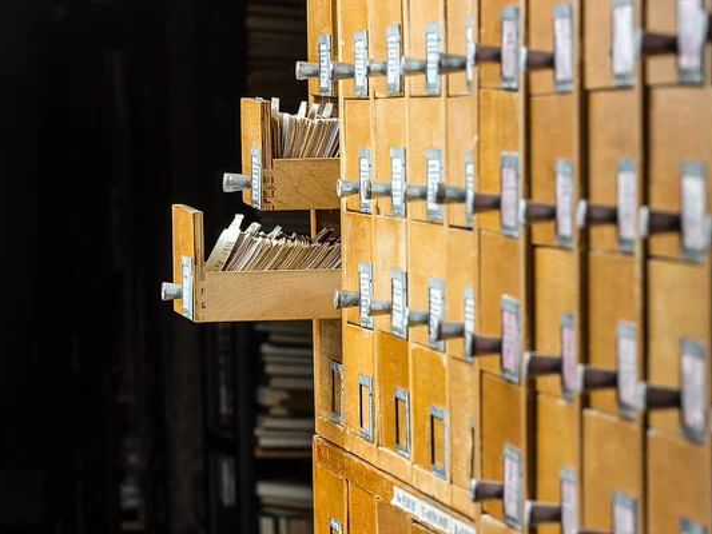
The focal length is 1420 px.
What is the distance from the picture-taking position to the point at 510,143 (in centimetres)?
252

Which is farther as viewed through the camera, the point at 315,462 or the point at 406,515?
the point at 315,462

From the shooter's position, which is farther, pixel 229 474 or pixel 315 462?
pixel 229 474

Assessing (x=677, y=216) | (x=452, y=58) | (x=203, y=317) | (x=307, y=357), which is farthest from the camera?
(x=307, y=357)

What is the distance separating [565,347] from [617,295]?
0.62 feet

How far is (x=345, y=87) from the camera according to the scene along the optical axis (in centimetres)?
339

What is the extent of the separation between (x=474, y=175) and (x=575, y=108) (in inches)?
17.5

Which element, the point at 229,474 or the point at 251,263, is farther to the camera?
the point at 229,474

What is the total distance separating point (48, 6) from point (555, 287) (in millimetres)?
4059

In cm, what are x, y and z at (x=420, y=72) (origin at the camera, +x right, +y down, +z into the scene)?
(13, -39, 286)

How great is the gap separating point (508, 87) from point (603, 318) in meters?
0.50

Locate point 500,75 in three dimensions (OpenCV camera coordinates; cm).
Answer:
(26, -34, 253)

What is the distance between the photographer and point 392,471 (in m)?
3.21

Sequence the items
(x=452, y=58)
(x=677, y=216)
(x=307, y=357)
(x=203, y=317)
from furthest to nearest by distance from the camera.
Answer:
(x=307, y=357) > (x=203, y=317) > (x=452, y=58) > (x=677, y=216)

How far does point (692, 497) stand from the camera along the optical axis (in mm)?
2023

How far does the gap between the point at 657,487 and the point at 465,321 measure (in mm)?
732

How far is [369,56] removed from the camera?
10.6 ft

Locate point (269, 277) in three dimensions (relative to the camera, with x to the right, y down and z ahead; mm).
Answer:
(-210, 24, 3427)

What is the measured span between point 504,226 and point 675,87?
56cm

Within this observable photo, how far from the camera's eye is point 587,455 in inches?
89.9

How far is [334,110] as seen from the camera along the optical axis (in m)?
3.83

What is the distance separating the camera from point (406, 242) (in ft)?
9.99

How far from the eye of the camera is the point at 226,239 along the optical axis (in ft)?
11.2
